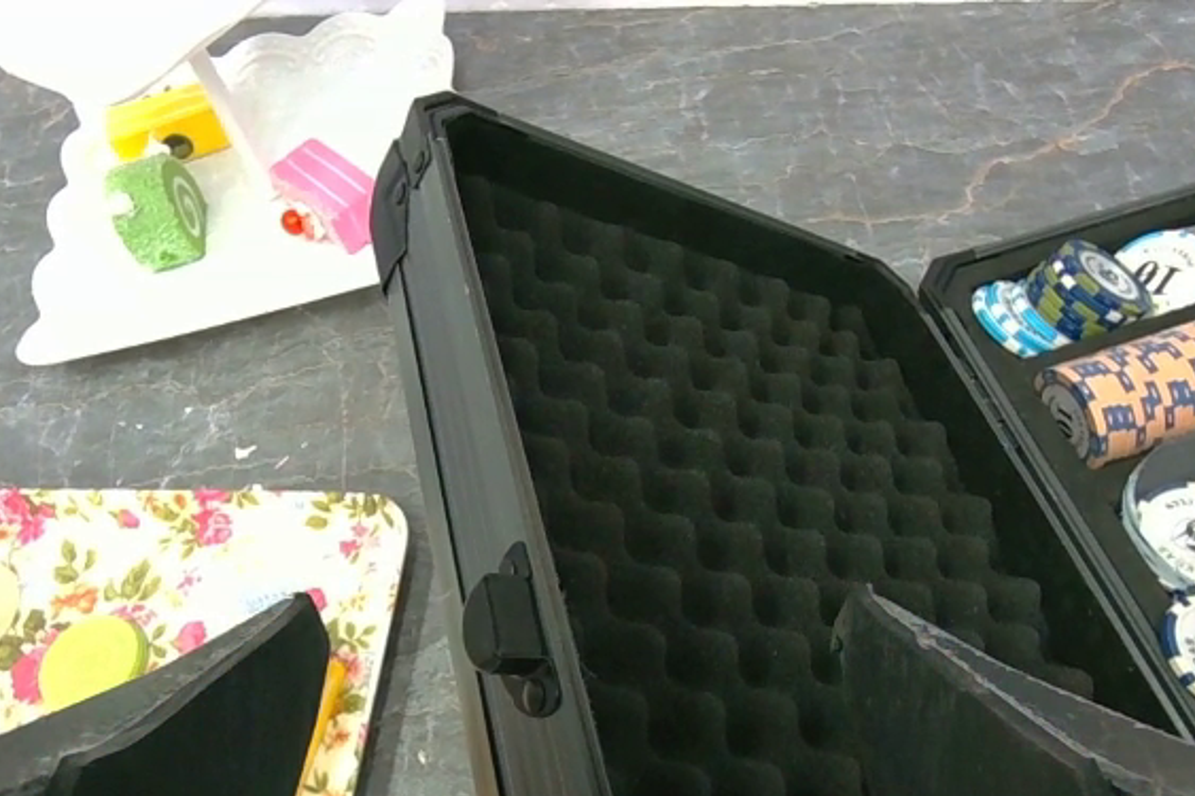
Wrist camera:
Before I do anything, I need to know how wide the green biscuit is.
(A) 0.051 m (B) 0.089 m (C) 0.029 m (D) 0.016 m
A
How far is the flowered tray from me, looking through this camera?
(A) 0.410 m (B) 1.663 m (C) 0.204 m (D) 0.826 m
A
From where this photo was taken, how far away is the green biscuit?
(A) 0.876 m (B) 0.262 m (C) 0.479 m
C
